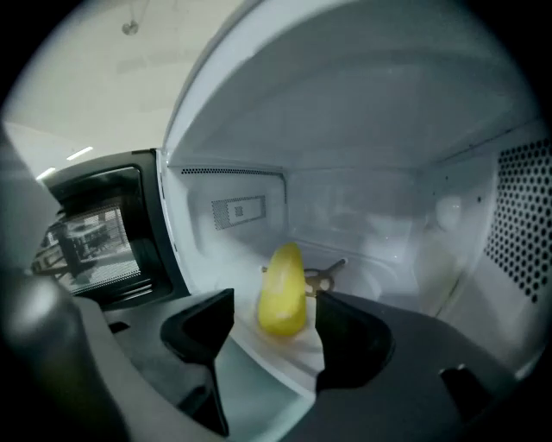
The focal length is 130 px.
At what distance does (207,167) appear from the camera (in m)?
0.166

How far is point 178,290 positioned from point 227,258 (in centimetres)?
9.7

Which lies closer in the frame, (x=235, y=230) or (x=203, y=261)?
(x=203, y=261)

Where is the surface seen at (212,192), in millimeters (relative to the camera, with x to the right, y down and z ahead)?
(-98, -49, 187)

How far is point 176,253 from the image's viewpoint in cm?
15.6

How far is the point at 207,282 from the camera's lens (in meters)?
0.177

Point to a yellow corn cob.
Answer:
[283, 293]

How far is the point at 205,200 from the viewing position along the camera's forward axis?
0.592ft

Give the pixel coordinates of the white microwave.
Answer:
[405, 156]

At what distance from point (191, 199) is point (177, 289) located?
14.4 cm

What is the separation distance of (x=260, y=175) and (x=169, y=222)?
19.0 centimetres

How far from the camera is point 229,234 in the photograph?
22.9 cm

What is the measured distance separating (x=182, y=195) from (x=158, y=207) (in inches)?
1.47

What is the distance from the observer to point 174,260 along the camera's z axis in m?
0.161

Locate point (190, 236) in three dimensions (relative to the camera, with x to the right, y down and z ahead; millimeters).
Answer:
(-121, 17, 165)

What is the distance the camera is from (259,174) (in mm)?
262

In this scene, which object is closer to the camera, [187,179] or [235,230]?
[187,179]

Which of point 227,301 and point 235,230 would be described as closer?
point 227,301

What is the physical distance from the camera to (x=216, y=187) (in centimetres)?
19.1
